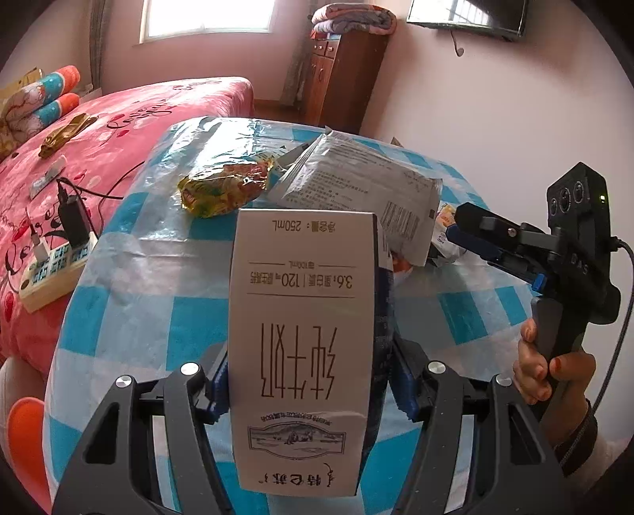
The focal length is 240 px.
Please tell me whether pixel <116, 216> or pixel <180, 154> is farther from the camera.
pixel <180, 154>
For this image, determine the depth of pixel <298, 53>. (Unit: cm)
173.5 cm
How much depth separates pixel <393, 238> from pixel <474, 92>, in cm?
39.7 cm
How far is pixel <393, 238> to pixel <219, 172>, in cm?
16.2 cm
